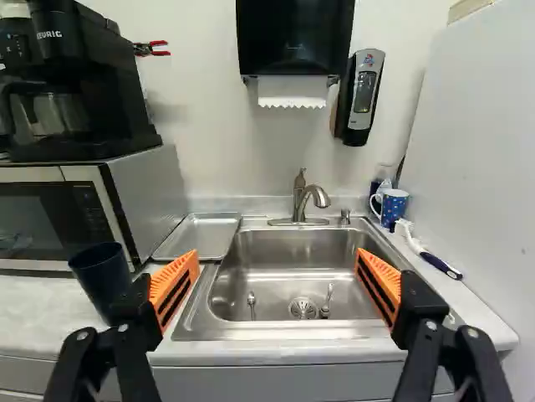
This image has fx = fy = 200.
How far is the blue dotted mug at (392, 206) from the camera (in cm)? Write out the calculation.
True size ≈ 11.0 cm
Edges: (382, 195), (402, 217)
Size in pixels = √((402 - 382)² + (217 - 195)²) = 30 px
Distance = focal length · true size / size in pixels = 200 · 11.0 / 30 = 73.3 cm
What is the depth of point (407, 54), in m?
0.68
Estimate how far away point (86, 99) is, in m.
0.52
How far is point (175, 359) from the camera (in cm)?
38.9
